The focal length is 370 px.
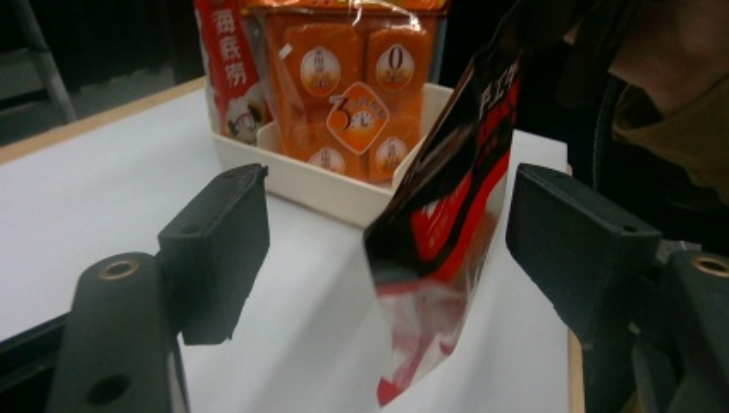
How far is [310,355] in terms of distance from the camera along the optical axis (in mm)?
225

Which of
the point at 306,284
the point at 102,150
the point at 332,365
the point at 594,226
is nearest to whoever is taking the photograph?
the point at 594,226

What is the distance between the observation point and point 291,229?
31.6 centimetres

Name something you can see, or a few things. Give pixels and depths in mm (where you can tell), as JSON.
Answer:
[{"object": "white tray", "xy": [327, 184], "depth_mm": 300}, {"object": "packet", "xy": [439, 250]}]

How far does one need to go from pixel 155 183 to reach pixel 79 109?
2012 mm

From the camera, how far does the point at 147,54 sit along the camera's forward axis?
223.2cm

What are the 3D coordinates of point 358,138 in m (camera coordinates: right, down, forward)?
(-0.005, -0.060, 0.329)

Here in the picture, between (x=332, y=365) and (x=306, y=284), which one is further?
(x=306, y=284)

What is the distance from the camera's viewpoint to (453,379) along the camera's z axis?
0.220 metres

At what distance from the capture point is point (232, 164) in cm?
34.2

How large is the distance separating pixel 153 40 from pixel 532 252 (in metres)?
2.708

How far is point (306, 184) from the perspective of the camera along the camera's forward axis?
31.1cm

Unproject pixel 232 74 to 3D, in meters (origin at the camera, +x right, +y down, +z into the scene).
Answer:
(-0.111, -0.111, 0.313)

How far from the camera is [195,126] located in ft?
1.481

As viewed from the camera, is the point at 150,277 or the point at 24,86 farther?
the point at 24,86

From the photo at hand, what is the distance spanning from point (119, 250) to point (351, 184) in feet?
0.594

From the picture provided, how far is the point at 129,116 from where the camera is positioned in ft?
1.504

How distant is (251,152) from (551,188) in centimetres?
27.1
